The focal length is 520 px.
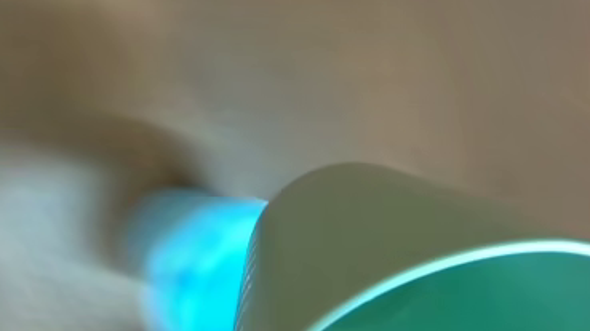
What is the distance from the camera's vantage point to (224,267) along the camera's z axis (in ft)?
0.62

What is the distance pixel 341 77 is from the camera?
0.32 metres

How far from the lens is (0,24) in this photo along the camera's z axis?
0.22m

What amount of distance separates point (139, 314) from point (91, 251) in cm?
4.6

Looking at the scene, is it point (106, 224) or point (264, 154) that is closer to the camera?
point (106, 224)

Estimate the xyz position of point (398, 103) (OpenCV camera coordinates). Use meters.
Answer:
(0.066, -0.040, 0.350)

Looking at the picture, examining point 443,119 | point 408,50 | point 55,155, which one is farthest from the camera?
point 443,119

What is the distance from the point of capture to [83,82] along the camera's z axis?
0.24 meters

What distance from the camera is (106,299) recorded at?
0.26m

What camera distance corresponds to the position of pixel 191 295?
7.25 inches

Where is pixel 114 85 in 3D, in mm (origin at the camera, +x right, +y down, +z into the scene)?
(-89, -39, 249)

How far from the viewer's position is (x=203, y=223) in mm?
199

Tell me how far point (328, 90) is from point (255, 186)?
74 mm

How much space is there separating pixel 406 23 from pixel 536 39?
129 mm

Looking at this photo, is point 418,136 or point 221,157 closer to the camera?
point 221,157

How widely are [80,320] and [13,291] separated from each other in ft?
0.12

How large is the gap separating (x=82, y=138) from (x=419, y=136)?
22.2 cm

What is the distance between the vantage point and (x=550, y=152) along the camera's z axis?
0.45 metres

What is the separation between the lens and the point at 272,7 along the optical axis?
11.40 inches

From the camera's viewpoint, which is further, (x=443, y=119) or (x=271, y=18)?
(x=443, y=119)

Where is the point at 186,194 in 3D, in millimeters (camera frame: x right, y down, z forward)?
(-60, 16, 278)

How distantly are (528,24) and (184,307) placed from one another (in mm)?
342

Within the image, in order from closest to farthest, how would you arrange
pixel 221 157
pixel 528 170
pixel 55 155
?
1. pixel 55 155
2. pixel 221 157
3. pixel 528 170
